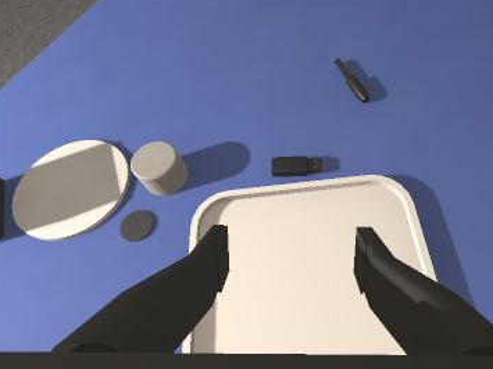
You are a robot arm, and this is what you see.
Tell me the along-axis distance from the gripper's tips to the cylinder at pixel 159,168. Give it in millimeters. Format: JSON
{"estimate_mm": 123}
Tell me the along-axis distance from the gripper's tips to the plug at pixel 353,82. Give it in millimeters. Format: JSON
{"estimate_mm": 198}
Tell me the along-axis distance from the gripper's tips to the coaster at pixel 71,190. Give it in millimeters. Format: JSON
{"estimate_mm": 142}
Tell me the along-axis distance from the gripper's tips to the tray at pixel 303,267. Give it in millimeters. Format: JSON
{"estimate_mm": 86}
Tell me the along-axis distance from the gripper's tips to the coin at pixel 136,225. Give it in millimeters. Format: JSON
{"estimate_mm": 118}
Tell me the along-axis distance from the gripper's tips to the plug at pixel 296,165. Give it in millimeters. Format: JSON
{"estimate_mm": 138}
